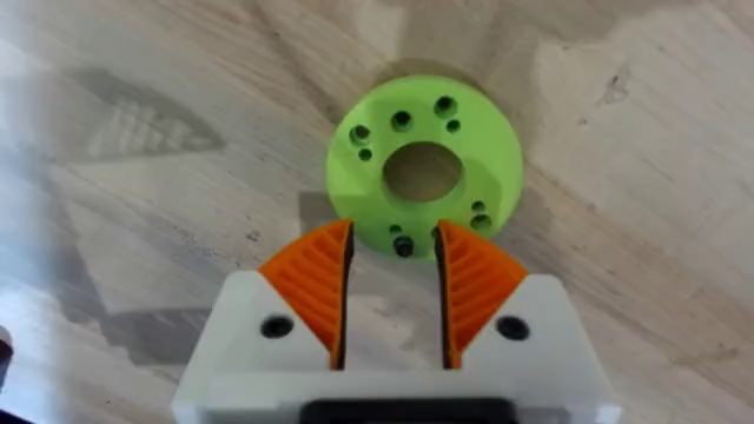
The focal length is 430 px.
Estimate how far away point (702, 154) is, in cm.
19.1
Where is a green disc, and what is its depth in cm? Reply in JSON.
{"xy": [420, 110], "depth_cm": 16.9}
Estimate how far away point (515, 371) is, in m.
0.101
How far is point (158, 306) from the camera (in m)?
0.253
